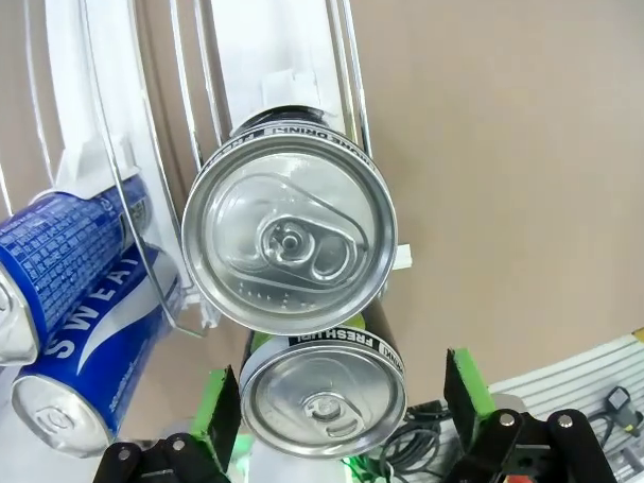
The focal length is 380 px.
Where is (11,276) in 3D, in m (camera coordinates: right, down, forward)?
(-0.107, 0.010, 0.101)

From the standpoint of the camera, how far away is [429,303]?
10.85 inches

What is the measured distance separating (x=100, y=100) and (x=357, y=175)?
0.188m

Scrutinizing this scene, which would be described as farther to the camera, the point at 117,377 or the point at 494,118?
the point at 494,118

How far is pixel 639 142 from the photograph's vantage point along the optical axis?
0.773ft

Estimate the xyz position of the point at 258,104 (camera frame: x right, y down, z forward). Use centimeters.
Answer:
(-3.7, -8.0, 21.2)

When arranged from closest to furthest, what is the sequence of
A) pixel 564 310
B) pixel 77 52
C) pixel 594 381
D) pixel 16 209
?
pixel 77 52 → pixel 16 209 → pixel 564 310 → pixel 594 381

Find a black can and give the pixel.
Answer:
(323, 395)

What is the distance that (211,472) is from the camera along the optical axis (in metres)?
0.086

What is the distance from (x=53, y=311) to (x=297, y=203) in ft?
0.336

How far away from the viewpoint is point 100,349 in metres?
0.143

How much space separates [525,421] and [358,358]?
0.056 meters

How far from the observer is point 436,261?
26.4 cm

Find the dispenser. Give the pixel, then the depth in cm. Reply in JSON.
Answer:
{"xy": [272, 51], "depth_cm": 20.2}

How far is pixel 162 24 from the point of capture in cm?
19.4

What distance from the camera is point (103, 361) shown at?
14.0 cm

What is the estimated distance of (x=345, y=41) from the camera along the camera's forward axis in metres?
0.207

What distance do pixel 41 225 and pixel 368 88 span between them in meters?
0.189

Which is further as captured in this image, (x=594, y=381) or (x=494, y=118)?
(x=594, y=381)
